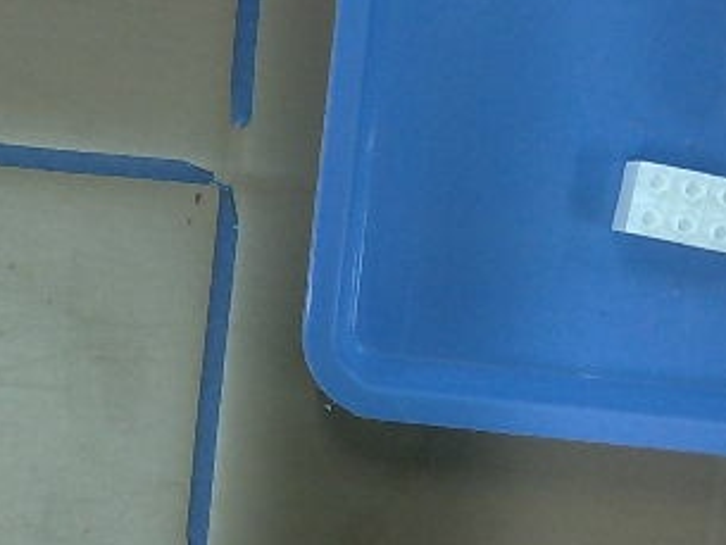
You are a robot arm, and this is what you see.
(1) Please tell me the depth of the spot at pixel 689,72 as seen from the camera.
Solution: 51 cm.
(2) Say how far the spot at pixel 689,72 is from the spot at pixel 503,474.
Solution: 20 cm.
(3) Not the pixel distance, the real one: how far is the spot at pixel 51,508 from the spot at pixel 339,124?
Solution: 22 cm.
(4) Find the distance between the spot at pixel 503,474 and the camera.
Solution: 52 cm.
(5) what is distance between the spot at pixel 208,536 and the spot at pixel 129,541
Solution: 4 cm.
